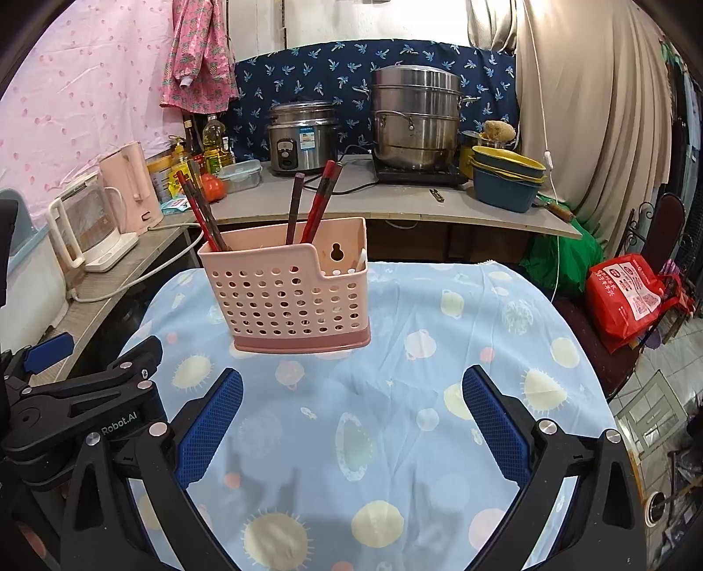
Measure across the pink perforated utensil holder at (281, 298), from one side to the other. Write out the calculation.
Real span ≈ 16.1 cm
Edge pixels: (280, 224), (293, 353)
Span in the image = √((293 - 280)² + (353 - 224)²) = 130 px
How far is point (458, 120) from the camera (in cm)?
65.0
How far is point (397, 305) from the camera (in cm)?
38.4
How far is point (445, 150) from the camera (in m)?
0.707
